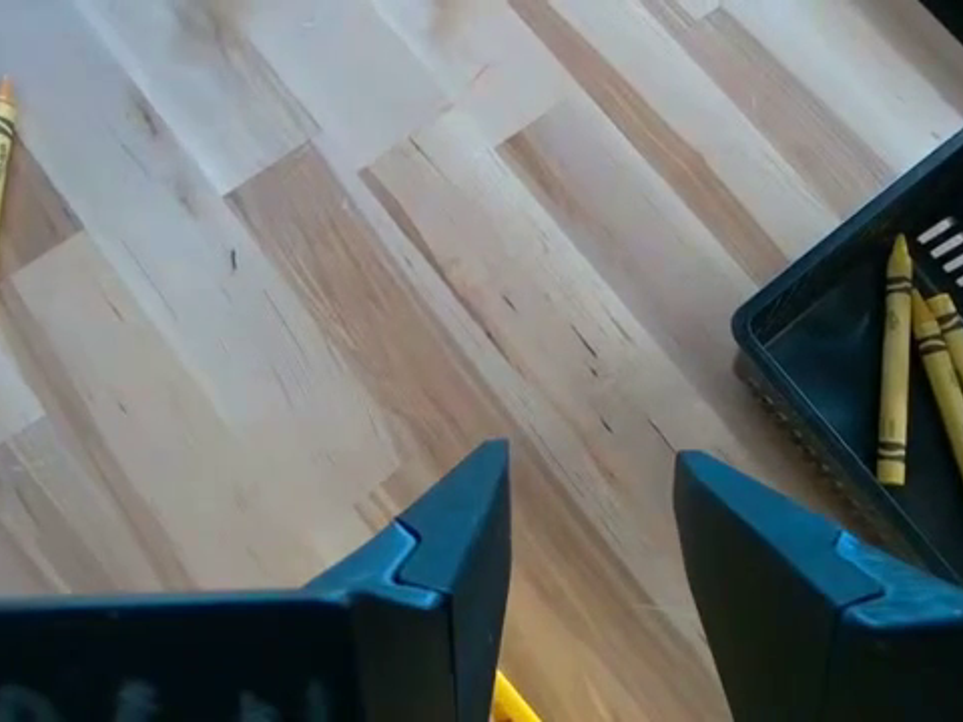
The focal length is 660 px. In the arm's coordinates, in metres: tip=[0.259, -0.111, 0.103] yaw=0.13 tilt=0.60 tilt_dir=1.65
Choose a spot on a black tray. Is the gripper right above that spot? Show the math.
Black tray: pixel (937, 402)
Spot straight below the gripper: (568, 496)
Offset right in the image ≈ 0.131 m
Offset up in the image ≈ 0.032 m
Image right, in the arm's axes = (cos(yaw), sin(yaw)) = (cos(0.13), sin(0.13)) = (0.992, 0.130)
Image up, in the arm's axes = (-sin(yaw), cos(yaw)) = (-0.130, 0.992)
Move = offset right × image right + offset up × image up = 0.131 × (0.992, 0.130) + 0.032 × (-0.130, 0.992) = (0.126, 0.049) m
Goal = tip + move = (0.259, -0.111) + (0.126, 0.049) = (0.385, -0.062) m
Length of the move = √(0.126² + 0.049²) = 0.135 m
Lined up (within 0.02 m)? 0.135 ≥ 0.02, so no
